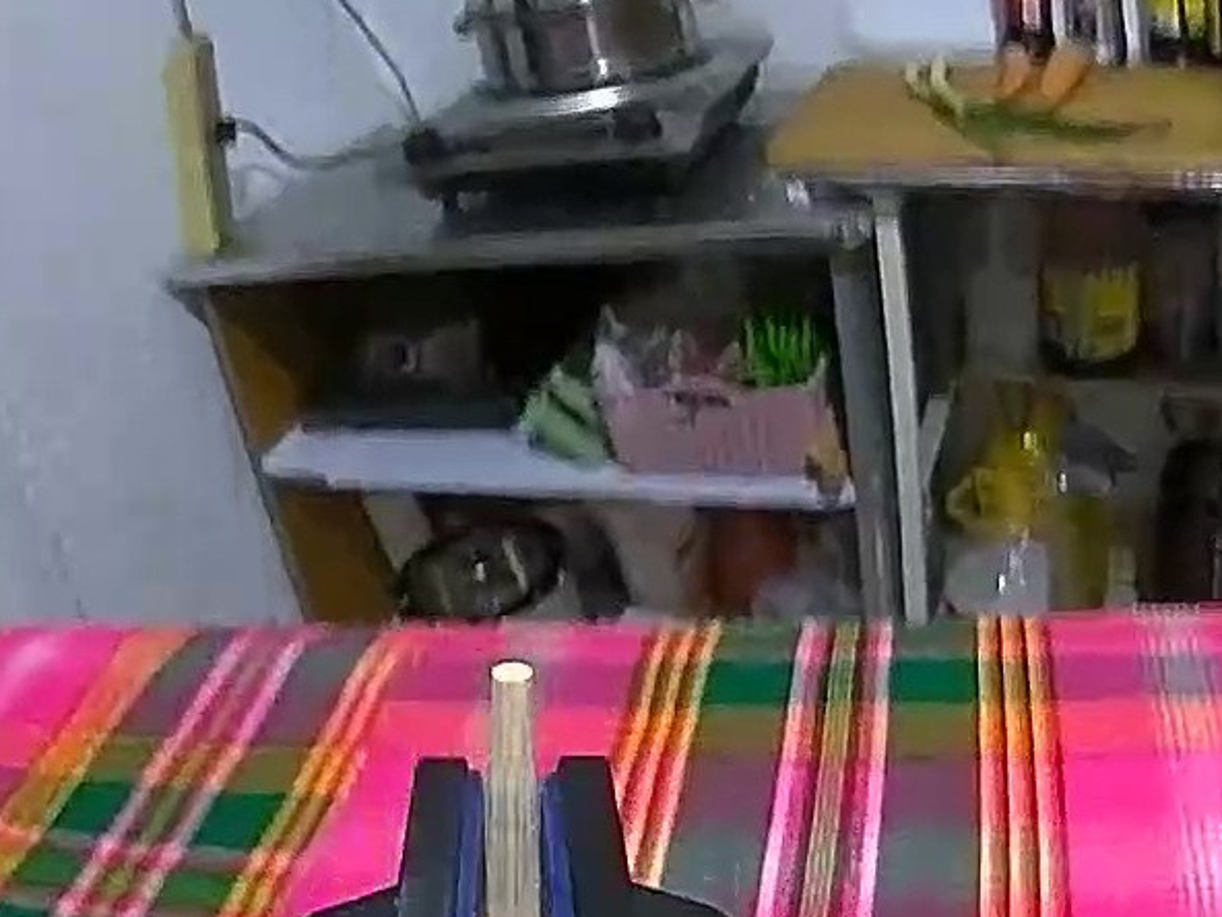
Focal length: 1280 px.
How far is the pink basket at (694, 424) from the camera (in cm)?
125.8
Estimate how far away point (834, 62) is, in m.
1.395
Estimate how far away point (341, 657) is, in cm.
58.9
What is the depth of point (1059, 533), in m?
1.346
